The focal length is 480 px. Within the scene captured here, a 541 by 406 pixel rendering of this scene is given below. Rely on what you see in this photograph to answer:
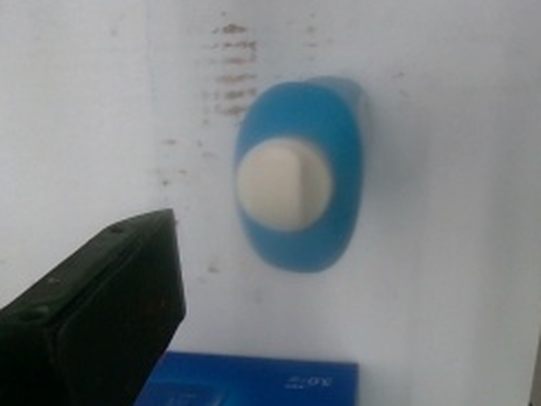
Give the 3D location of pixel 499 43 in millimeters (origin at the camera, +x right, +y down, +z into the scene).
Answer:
(158, -110, 311)

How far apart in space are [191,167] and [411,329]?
213mm

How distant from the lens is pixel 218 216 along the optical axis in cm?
38.5

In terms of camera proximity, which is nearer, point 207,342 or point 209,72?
point 209,72

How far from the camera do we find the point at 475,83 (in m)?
0.32

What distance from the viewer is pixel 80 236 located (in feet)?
1.35

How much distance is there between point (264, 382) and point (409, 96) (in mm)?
237

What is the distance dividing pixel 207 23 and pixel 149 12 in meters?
0.04

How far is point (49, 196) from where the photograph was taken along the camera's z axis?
40.9 cm

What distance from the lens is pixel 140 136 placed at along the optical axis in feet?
1.25

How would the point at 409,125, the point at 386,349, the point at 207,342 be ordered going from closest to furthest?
1. the point at 409,125
2. the point at 386,349
3. the point at 207,342

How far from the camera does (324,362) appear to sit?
388 mm

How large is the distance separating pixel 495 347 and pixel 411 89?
0.21m

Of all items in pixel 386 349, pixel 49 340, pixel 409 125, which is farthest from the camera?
pixel 386 349

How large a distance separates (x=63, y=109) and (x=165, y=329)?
1.108 feet

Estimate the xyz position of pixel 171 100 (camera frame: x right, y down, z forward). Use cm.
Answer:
(-7.1, -7.6, 37.1)

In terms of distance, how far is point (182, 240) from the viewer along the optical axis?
396 mm

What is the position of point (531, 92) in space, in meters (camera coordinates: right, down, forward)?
(0.181, -0.078, 0.311)

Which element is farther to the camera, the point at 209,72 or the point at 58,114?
the point at 58,114

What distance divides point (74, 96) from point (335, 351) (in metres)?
0.28

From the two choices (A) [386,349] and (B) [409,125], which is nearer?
(B) [409,125]

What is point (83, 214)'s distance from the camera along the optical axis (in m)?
0.41

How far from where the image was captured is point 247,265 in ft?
1.28
